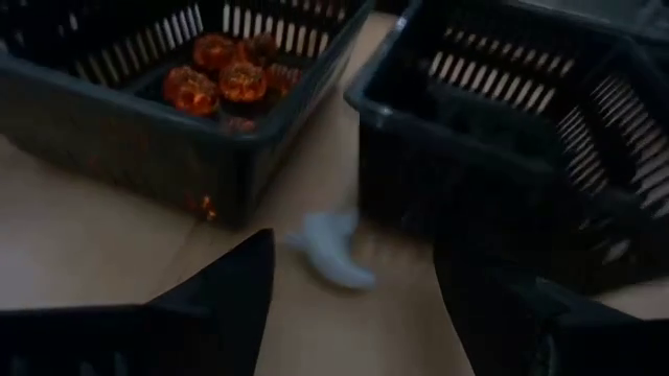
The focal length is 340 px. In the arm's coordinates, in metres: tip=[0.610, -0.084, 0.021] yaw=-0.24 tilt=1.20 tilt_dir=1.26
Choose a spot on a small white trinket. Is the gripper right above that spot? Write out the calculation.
Small white trinket: at (330, 252)
Where the gripper would land: (361, 267)
Error right in the image ≈ -0.012 m
Error up in the image ≈ -0.002 m
Image right, in the arm's axes = (cos(yaw), sin(yaw)) = (cos(-0.24), sin(-0.24)) = (0.971, -0.238)
Image up, in the arm's axes = (-sin(yaw), cos(yaw)) = (0.238, 0.971)
Move = error right · image right + error up · image up = -0.012 · (0.971, -0.238) + (-0.002) · (0.238, 0.971) = (-0.012, 0.001) m
New position = tip + move = (0.610, -0.084) + (-0.012, 0.001) = (0.598, -0.083) m
Length of the move = √((-0.012)² + 0.001²) = 0.012 m
Lined up (within 0.02 m)? 0.012 < 0.02, so yes
